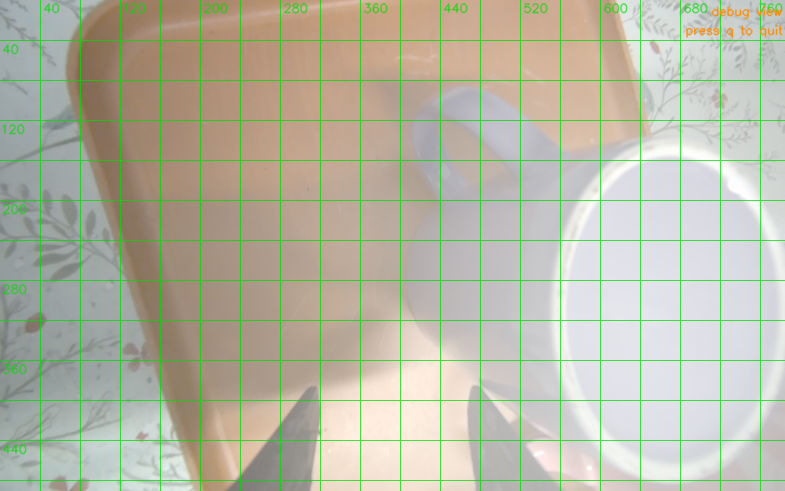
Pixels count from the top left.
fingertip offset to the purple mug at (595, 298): 5 centimetres right, then 5 centimetres up, then 1 centimetre back
